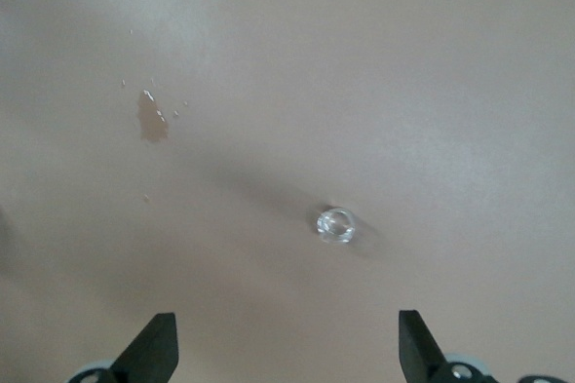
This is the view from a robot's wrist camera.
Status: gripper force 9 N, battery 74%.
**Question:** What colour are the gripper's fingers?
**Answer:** The gripper's fingers are black.

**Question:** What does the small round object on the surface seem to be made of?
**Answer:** It seems to be made of clear plastic or glass.

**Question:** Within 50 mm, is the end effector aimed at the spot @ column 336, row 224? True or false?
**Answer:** False.

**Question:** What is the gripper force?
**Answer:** The gripper force is 9 N.

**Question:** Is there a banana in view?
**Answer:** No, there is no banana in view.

